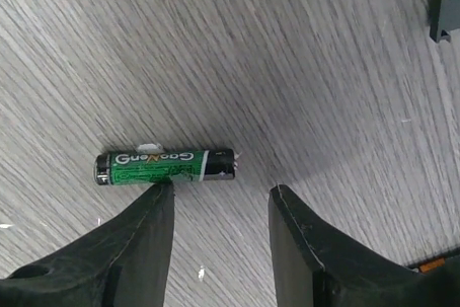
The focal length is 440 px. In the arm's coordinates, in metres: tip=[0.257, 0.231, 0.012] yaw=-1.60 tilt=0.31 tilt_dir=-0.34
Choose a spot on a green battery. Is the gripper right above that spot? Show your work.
Green battery: pixel (188, 166)
Where the gripper would land: (218, 183)
Error right in the picture ≈ -0.010 m
Error up in the picture ≈ 0.011 m
Picture right, in the arm's axes = (cos(yaw), sin(yaw)) = (cos(-1.60), sin(-1.60)) = (-0.029, -1.000)
Picture up, in the arm's axes = (-sin(yaw), cos(yaw)) = (1.000, -0.029)
Move = error right · picture right + error up · picture up = -0.010 · (-0.029, -1.000) + 0.011 · (1.000, -0.029) = (0.011, 0.010) m
New position = tip + move = (0.257, 0.231) + (0.011, 0.010) = (0.268, 0.241) m
Distance to move = √(0.011² + 0.010²) = 0.015 m
Lined up (within 0.02 m)? 0.015 < 0.02, so yes
